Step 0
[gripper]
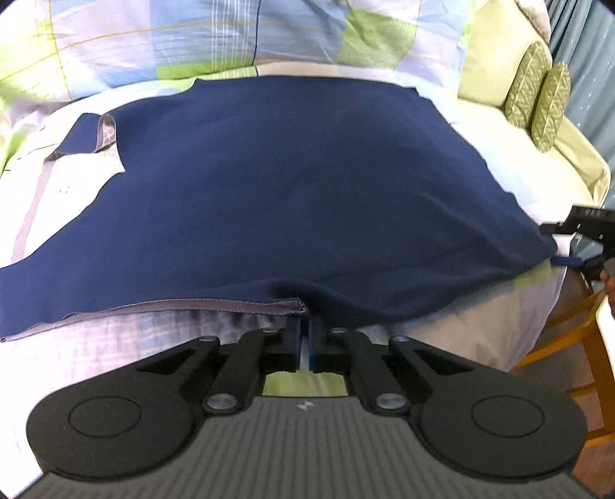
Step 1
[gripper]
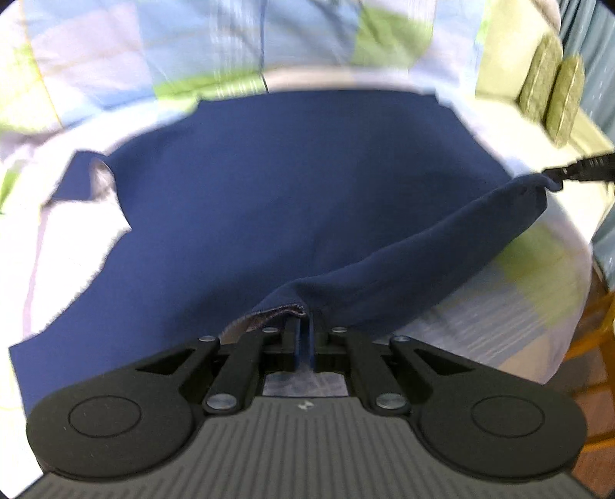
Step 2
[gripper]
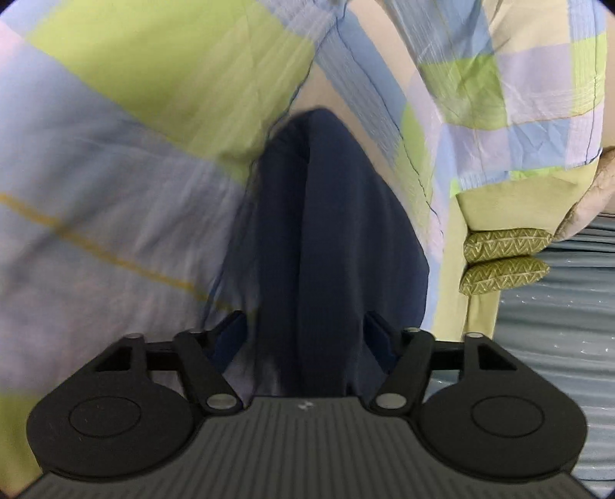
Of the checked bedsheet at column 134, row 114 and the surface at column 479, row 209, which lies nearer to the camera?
The checked bedsheet at column 134, row 114 is closest.
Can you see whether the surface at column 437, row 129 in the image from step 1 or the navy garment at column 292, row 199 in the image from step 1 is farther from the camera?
The surface at column 437, row 129 in the image from step 1 is more distant.
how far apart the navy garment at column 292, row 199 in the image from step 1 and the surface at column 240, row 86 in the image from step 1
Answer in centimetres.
About 28.3 cm apart.
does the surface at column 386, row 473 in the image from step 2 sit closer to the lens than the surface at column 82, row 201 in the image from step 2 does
Yes.
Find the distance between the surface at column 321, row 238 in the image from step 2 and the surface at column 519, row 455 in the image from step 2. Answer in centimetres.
About 12.4 cm.
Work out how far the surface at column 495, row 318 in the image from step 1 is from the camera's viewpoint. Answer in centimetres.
Estimated at 23.5 cm.
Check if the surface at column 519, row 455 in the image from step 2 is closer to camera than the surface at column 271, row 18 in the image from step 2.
Yes.
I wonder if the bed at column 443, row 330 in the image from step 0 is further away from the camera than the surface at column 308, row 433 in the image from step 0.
Yes.
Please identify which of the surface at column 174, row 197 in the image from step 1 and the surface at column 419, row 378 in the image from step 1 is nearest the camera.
The surface at column 419, row 378 in the image from step 1, it seems.
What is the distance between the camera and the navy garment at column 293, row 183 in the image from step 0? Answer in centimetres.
Approximately 29.4 cm.
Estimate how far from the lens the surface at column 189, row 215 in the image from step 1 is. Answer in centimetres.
Around 26.0 cm.
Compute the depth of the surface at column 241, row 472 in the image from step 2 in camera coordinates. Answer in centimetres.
4.2 cm or so.
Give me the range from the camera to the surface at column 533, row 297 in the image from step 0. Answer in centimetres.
26.7 cm or so.
